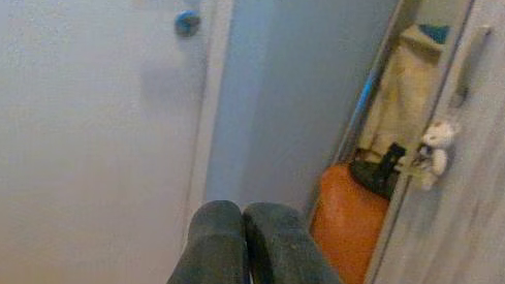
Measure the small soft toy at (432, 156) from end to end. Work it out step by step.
Real size: about 11.2 cm
Edge pixels: (423, 188), (443, 121)
Size in the image = sqrt((443 - 423)^2 + (188 - 121)^2) = 70 px
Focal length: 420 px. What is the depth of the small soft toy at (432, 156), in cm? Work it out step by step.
Depth = focal length * real size / size in the image = 420 * 11.2 / 70 = 67.2 cm
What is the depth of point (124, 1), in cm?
68.9
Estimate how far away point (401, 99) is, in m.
1.001
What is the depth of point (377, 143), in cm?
104.8
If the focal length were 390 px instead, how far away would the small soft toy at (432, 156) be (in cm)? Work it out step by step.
Depth = focal length * real size / size in the image = 390 * 11.2 / 70 = 62.4 cm
